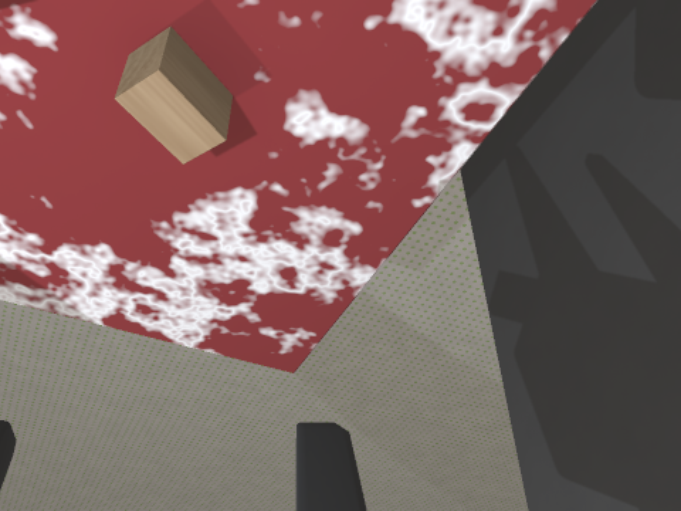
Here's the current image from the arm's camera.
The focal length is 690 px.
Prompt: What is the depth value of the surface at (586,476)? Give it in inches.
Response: 21.2 inches

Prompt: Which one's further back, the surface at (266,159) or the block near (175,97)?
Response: the surface at (266,159)

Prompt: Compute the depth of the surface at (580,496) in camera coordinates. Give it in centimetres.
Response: 53.9 centimetres

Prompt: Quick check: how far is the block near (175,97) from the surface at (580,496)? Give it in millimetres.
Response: 431 millimetres

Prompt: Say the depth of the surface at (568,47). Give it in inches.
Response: 28.6 inches

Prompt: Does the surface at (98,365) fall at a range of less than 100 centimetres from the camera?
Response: nope

